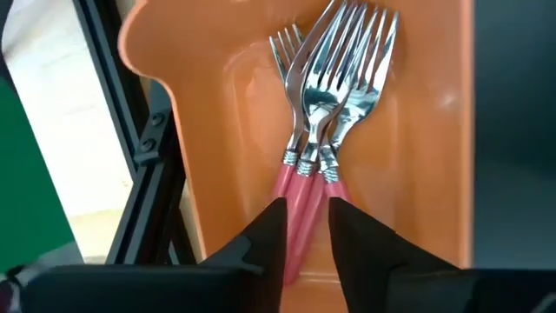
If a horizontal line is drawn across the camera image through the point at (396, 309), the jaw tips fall above it.
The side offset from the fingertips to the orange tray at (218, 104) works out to 54 mm left.
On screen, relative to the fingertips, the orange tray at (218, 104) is higher.
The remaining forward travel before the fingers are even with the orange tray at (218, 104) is 101 mm.
